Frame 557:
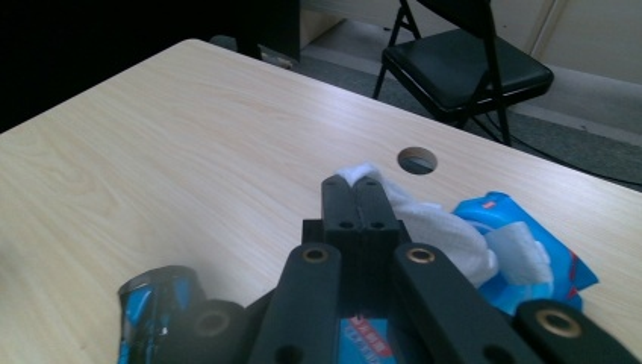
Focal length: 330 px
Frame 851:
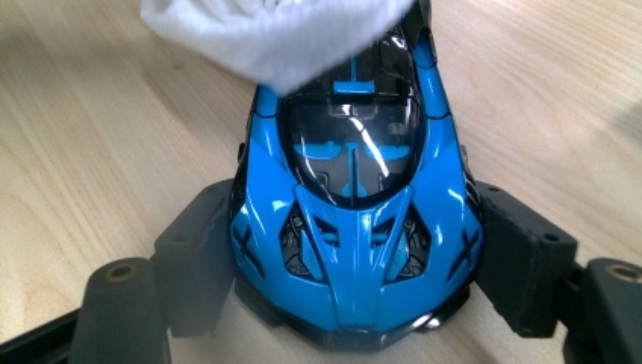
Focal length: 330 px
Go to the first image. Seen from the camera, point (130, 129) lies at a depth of 49.2 cm.
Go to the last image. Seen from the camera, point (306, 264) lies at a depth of 8.3 cm.
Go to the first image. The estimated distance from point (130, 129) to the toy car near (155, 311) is 32.3 cm.
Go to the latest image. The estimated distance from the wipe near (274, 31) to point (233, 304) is 7.9 cm.
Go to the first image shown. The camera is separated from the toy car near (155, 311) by 27.4 cm.
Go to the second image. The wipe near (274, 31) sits 9.2 cm from the camera.
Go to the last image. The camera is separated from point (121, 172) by 12.0 cm.
